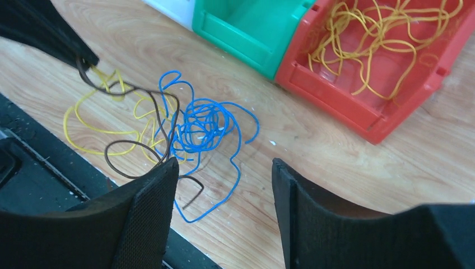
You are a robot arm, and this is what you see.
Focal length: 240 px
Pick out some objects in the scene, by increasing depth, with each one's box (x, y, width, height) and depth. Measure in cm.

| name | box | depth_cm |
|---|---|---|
| red plastic bin | [276, 0, 199, 144] | 21.7 |
| blue string | [158, 71, 102, 152] | 28.4 |
| yellow string | [308, 0, 155, 100] | 28.4 |
| green plastic bin | [192, 0, 123, 80] | 30.7 |

